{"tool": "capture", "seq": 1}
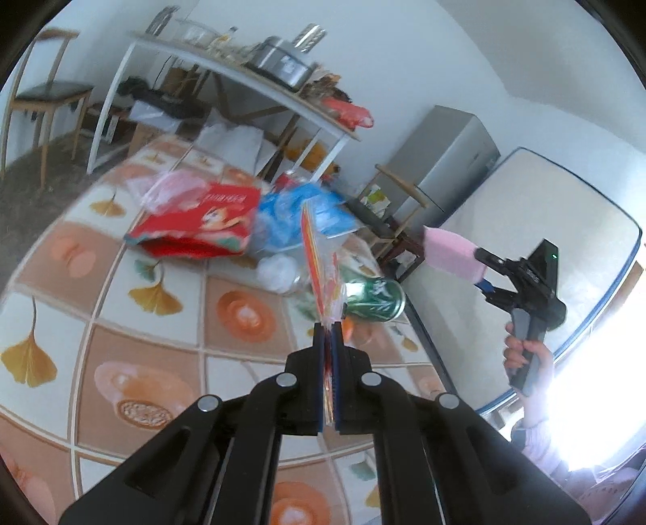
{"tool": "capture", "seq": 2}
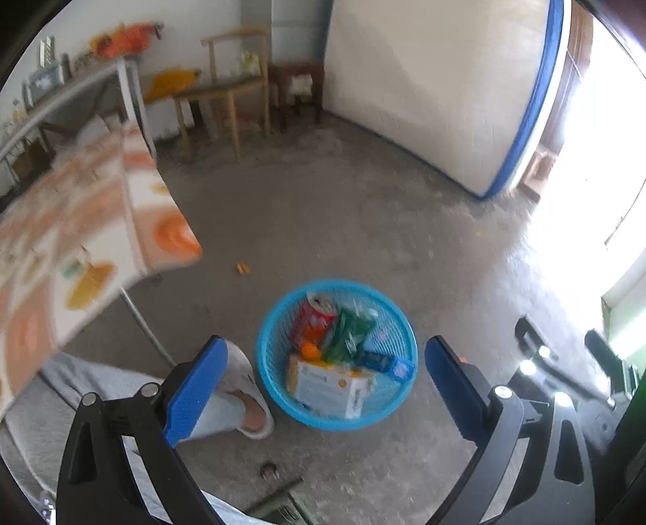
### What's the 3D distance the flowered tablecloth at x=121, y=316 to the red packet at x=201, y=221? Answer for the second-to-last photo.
6.1 in

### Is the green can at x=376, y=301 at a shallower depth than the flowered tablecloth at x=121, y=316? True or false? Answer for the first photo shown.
False

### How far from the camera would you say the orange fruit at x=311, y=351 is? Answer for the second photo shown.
15.2 in

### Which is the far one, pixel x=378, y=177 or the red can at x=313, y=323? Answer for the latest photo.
Pixel x=378, y=177

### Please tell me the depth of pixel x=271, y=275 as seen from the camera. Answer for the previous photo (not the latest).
10.3 in

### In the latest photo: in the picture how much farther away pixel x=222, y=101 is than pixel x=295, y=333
29.7 in

